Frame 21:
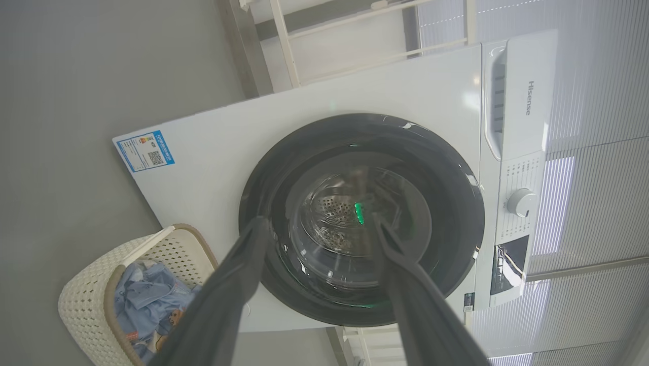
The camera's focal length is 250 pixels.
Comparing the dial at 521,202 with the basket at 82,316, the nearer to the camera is the basket.
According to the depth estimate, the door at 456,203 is 0.438 metres from the camera.
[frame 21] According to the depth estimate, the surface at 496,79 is 0.374 metres from the camera.
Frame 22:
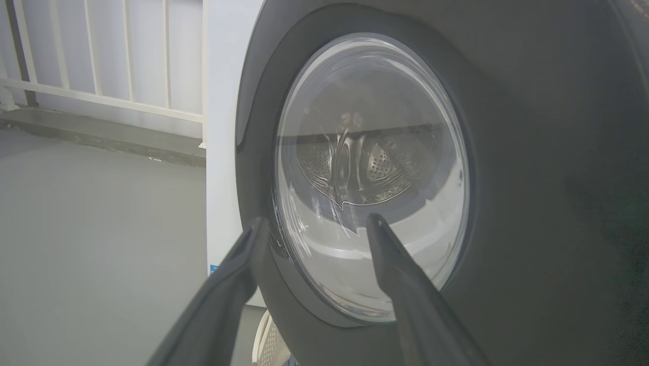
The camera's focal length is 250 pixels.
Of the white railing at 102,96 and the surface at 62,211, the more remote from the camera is the white railing at 102,96.
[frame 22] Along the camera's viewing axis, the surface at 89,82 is 1.154 metres out.
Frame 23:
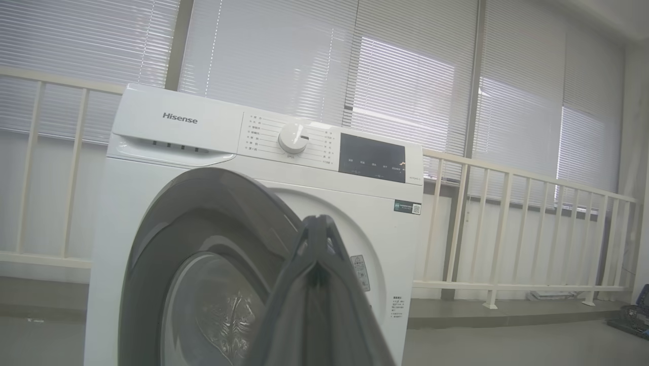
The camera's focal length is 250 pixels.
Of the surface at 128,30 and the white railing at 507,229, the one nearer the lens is the surface at 128,30.
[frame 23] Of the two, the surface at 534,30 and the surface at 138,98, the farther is the surface at 534,30.
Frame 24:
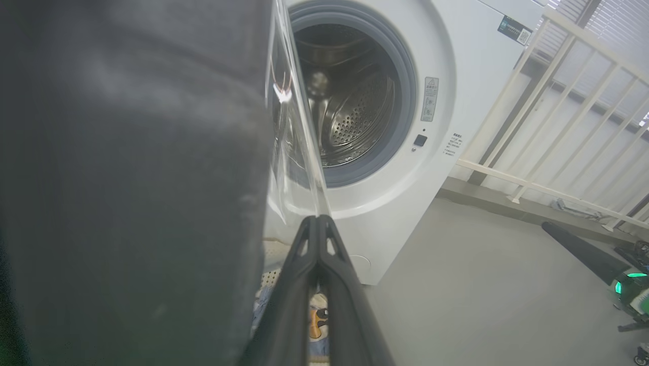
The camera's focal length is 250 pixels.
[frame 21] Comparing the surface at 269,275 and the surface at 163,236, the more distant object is the surface at 269,275.
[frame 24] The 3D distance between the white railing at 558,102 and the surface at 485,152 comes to 0.389 metres.
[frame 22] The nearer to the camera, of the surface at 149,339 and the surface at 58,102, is the surface at 149,339.
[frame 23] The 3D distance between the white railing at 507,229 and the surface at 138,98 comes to 1.772 metres.
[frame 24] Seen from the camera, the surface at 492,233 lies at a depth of 1.221 metres.
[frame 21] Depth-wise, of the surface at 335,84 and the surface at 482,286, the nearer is the surface at 335,84.
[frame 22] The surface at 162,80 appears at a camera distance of 1.161 metres.
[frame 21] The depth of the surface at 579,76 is 1.004 metres.
